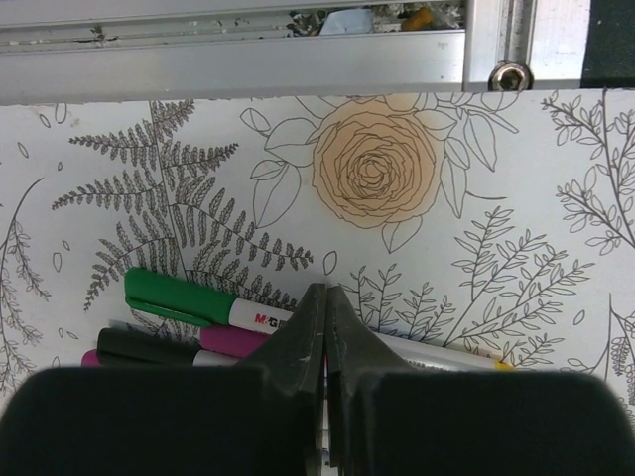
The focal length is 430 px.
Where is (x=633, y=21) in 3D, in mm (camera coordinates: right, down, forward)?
(93, -64, 123)

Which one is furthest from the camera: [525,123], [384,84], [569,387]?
[384,84]

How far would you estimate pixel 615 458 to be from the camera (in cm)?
2.9

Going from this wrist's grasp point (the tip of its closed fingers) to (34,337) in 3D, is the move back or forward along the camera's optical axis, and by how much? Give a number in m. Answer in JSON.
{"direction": "forward", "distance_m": 0.039}

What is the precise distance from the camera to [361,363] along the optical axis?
0.081 meters

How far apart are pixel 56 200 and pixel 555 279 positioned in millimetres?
178

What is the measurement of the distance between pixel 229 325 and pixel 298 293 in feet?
0.089

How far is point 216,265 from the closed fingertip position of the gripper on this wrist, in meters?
0.042

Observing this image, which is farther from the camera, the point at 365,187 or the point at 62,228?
the point at 62,228

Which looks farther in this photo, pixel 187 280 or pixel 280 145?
pixel 187 280

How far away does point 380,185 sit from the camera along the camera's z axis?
0.136 meters

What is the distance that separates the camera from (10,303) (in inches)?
7.24

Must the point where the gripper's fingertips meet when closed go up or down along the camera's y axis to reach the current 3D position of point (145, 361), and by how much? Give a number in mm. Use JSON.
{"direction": "down", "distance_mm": 27}

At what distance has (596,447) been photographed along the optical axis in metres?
0.030

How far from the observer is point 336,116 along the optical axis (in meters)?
0.132

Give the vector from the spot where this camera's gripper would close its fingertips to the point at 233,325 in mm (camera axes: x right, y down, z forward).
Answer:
(-33, 11, 5)

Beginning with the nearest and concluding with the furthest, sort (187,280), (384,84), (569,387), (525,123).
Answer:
(569,387)
(525,123)
(384,84)
(187,280)

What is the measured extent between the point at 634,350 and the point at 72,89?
0.713ft

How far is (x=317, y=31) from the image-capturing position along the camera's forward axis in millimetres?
144

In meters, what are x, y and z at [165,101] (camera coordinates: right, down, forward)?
(-0.050, -0.044, 0.141)

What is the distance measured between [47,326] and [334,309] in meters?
0.139

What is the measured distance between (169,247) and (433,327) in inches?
3.91

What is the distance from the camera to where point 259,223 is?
149mm

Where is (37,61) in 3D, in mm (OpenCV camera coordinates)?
(-104, -65, 161)

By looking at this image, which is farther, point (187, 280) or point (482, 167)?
point (187, 280)

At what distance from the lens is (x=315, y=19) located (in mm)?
143

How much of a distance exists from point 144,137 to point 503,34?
0.397ft
